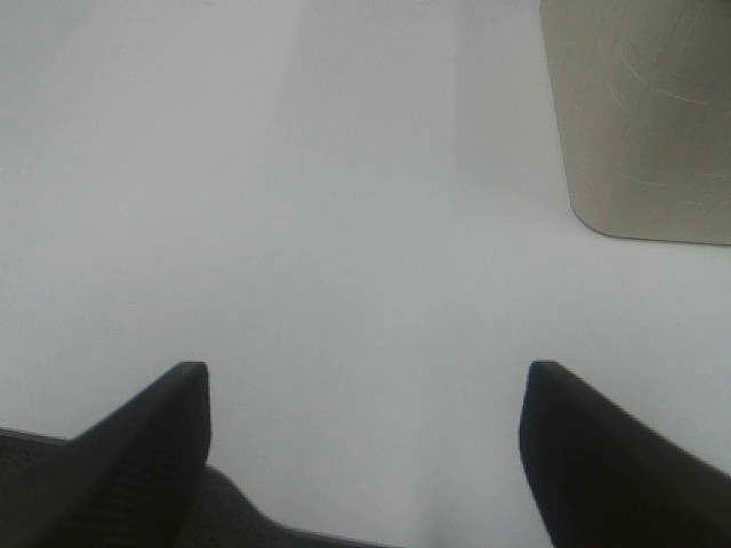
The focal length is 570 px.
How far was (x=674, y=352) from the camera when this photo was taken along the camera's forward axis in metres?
0.355

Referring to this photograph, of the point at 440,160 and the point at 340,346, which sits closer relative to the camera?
the point at 340,346

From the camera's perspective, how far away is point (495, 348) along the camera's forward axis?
35.6 cm

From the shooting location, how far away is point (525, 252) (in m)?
0.397

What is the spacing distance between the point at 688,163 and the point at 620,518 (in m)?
0.311

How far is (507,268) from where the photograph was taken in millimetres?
390

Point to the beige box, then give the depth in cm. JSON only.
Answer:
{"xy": [640, 115], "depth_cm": 33.1}

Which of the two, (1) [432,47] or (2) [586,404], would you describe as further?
(1) [432,47]

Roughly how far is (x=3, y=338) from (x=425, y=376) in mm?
263

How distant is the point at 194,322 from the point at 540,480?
0.293m

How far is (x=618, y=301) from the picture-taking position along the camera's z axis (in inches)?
14.80

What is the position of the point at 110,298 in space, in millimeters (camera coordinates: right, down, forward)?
(-167, 29, 376)

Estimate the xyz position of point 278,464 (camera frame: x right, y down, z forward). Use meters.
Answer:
(-0.048, 0.116, 0.316)

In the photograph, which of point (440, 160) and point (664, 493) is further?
point (440, 160)

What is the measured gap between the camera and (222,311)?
0.370 m

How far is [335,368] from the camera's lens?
348 millimetres

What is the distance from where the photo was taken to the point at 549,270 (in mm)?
390

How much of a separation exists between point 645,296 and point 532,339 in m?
0.085
